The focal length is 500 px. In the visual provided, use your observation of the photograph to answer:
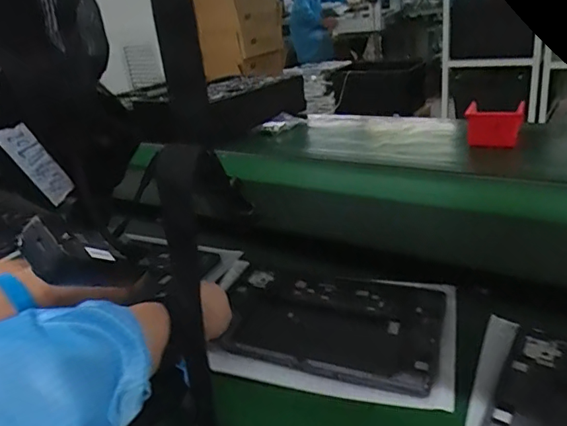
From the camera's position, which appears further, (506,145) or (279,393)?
(506,145)

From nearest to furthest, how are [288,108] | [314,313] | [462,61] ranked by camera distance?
[314,313]
[288,108]
[462,61]

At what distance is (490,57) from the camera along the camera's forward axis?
8.294 feet

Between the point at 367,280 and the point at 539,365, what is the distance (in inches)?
8.40

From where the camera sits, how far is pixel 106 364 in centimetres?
34.2

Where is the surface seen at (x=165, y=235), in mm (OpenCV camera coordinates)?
(-108, 20, 454)

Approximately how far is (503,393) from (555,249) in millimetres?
347

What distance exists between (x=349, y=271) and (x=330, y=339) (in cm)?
13.0

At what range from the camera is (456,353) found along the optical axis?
0.494 metres

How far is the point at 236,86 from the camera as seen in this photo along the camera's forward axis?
139.7cm

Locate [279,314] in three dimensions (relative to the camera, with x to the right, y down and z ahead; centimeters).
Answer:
(-0.4, 11.8, 57.9)

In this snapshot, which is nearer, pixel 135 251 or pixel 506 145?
pixel 135 251

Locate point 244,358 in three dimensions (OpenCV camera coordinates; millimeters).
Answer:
(-39, 147, 503)

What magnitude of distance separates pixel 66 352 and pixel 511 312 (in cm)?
44.1

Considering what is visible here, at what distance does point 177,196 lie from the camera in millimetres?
439

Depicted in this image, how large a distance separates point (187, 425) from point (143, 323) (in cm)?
10.6

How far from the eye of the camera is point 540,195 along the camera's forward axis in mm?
816

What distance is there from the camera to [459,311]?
0.554 meters

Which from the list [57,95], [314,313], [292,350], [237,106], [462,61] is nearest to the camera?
[57,95]

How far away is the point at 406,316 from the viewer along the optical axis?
557 millimetres

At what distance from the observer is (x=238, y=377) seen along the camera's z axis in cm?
47.5

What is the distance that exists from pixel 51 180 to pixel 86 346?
117 mm

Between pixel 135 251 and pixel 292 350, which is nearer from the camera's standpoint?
pixel 135 251
